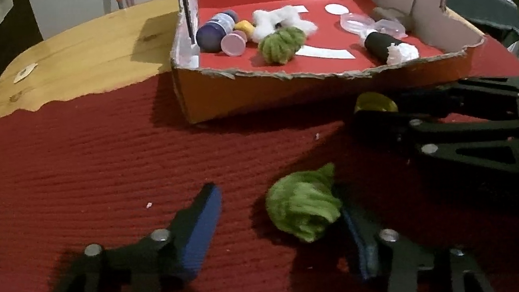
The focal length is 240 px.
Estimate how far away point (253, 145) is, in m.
0.147
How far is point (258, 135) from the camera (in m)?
0.151
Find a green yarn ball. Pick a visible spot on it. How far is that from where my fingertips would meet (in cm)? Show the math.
Where the fingertips would meet: pixel (273, 188), depth: about 13.1 cm
Green yarn ball: pixel (304, 210), depth: about 9.5 cm
Forward = object depth - fingertip depth = 9.5 - 13.1 = -3.6 cm
Right of the fingertips: about 1.2 cm
Down from the fingertips: about 0.0 cm
Distance = sqrt(forward^2 + right^2 + down^2) = sqrt((-3.6)^2 + 1.2^2 + 0.0^2) = 3.8 cm
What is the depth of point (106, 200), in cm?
11.5
